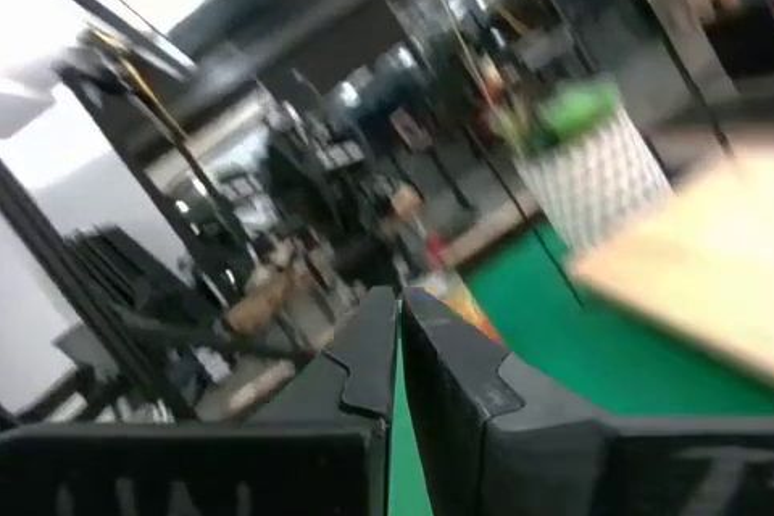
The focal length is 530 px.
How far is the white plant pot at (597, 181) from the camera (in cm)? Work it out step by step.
Actual span: about 12.7 cm
Opposite edges: (542, 211), (646, 146)
Span in pixels = sqrt((646 - 542)^2 + (211 - 146)^2) = 123 px
Depth = focal length * actual span / span in pixels = 530 * 12.7 / 123 = 54.7 cm
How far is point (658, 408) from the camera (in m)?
0.338
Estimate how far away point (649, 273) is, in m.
0.401
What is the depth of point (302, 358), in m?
0.755
